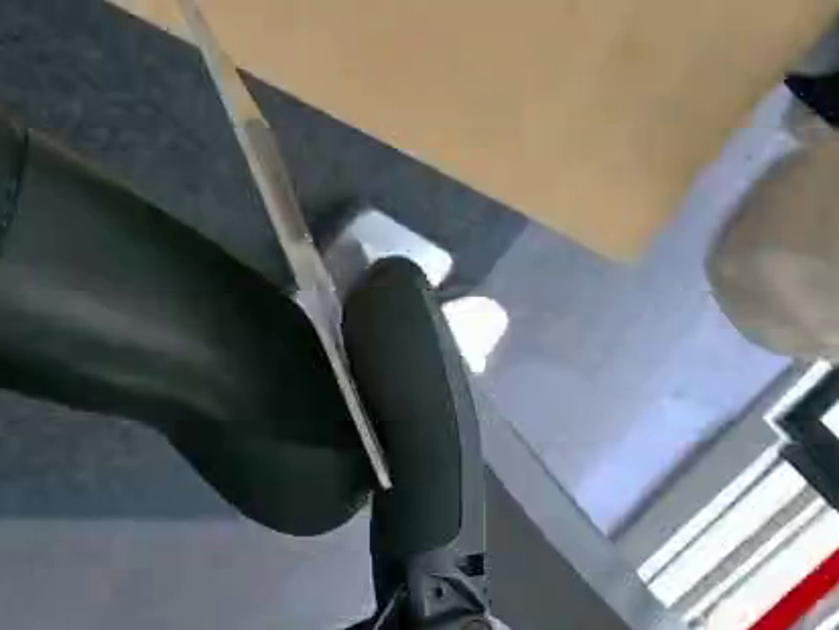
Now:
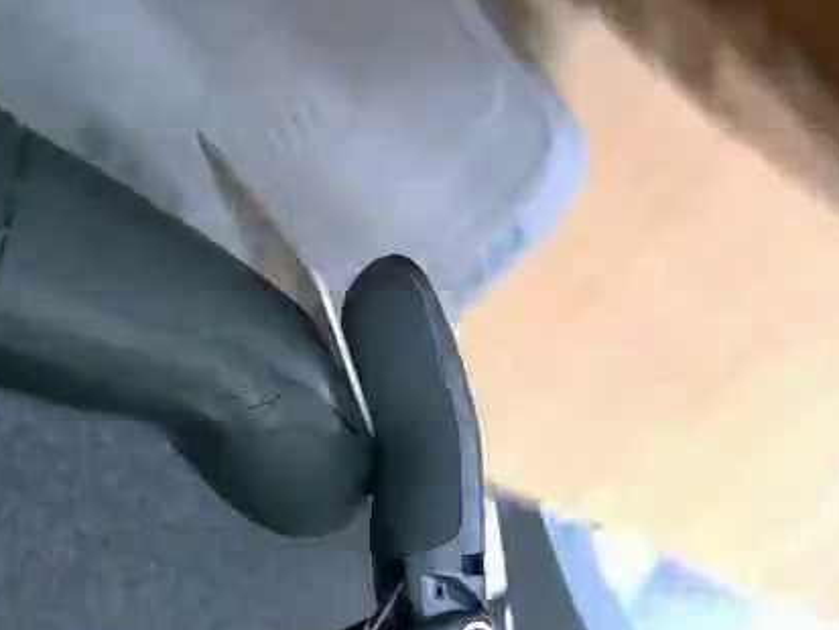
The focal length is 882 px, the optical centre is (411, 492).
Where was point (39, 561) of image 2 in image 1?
out of view
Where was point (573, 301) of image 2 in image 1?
out of view
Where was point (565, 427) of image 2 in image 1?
out of view
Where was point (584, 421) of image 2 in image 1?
out of view
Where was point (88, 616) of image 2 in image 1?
out of view
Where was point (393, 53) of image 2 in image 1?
out of view
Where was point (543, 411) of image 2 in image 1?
out of view
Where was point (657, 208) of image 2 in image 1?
out of view
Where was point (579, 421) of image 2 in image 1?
out of view
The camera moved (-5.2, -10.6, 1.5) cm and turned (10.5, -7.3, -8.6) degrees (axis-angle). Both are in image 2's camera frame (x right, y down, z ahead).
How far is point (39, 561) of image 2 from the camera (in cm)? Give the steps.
In image 1: out of view, so can't triangulate
Depth by eye ≈ 127.1 cm
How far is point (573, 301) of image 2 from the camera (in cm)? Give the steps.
In image 1: out of view, so can't triangulate
Depth by eye ≈ 26.6 cm
